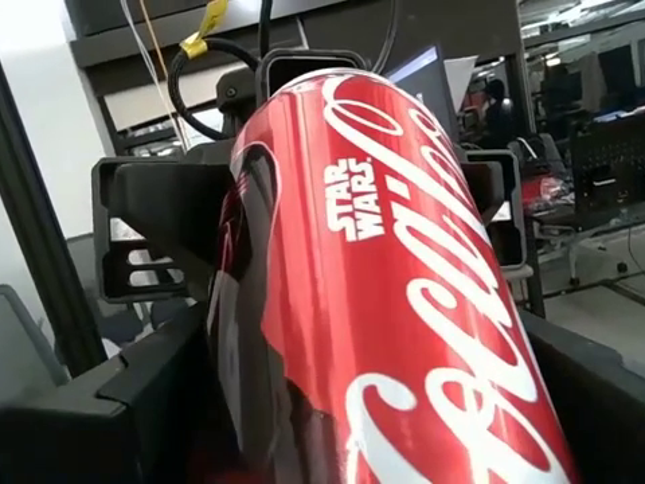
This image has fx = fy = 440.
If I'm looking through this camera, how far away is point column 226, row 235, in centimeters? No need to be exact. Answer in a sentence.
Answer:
From the viewpoint of this photo, point column 226, row 235 is 9 centimeters away.
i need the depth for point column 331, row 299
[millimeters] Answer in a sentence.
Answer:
Relative to the camera, point column 331, row 299 sits at a depth of 69 millimeters.
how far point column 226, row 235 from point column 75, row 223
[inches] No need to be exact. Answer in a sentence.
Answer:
Between point column 226, row 235 and point column 75, row 223, the distance is 131 inches.
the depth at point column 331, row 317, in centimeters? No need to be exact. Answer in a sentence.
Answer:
The z-distance from the camera to point column 331, row 317 is 7 centimeters.
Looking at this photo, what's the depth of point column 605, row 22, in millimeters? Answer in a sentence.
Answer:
Point column 605, row 22 appears at a camera distance of 3178 millimeters.
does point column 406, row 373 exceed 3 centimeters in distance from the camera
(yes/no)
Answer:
Yes.
